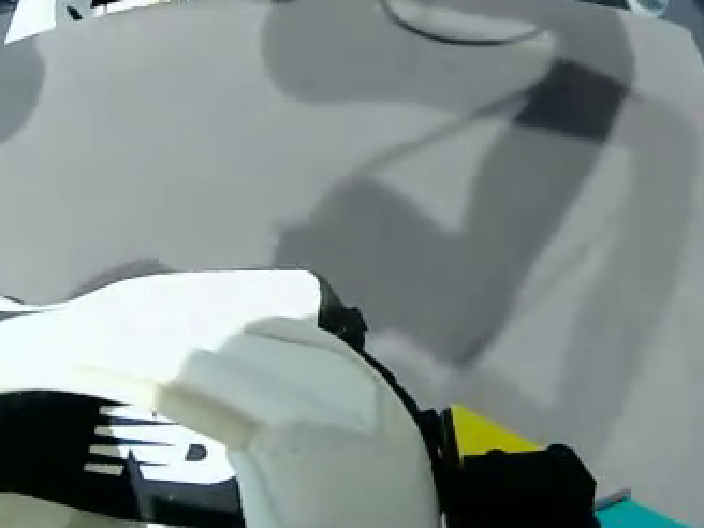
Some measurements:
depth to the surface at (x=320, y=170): 16.7 in
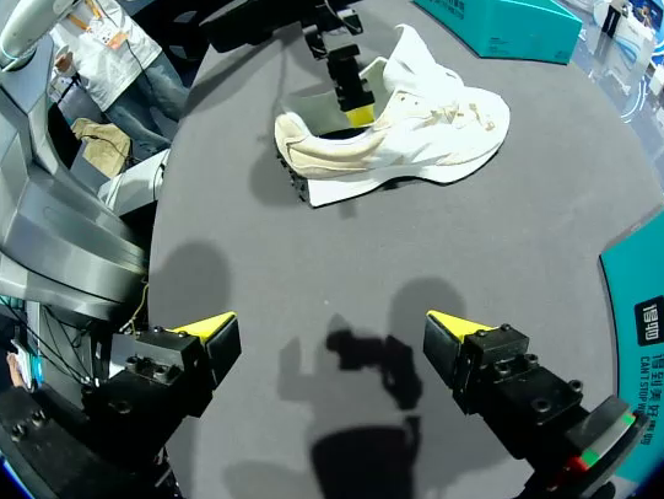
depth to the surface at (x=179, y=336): 2.9 in
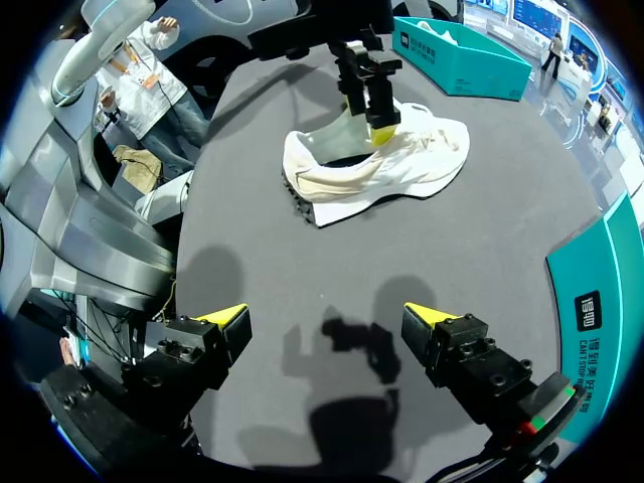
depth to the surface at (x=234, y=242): 12.1 in
